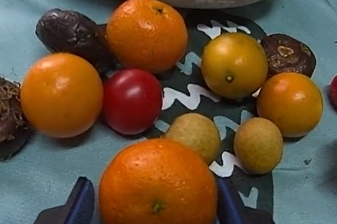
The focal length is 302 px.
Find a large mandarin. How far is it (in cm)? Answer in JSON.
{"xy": [157, 195], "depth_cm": 9.6}
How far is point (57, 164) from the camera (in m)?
0.131
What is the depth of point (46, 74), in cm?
11.7
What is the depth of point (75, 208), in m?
0.094
